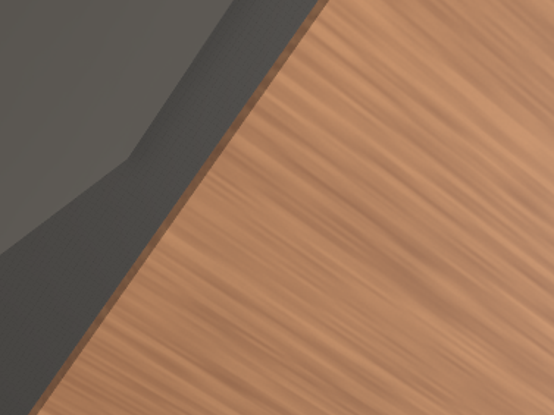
How much distance separates the camera from the surface at x=300, y=222? Answer in inches.
approx. 6.7 inches
is the surface at x=547, y=43 behind the surface at x=200, y=145 depth-wise
no
Find the distance between the surface at x=215, y=32 and the camera. Answer in inches.
approx. 39.9 inches
What distance separates the surface at x=426, y=298 from the camera? Answer in inches.
approx. 6.9 inches
Given 4 inches, is the surface at x=297, y=273 nearer the camera than that?
no
what depth is the surface at x=484, y=12 at
Answer in inches.
approx. 6.1 inches
how far away is the surface at x=426, y=298 from the surface at x=300, y=222
Answer in inches.
approx. 1.6 inches
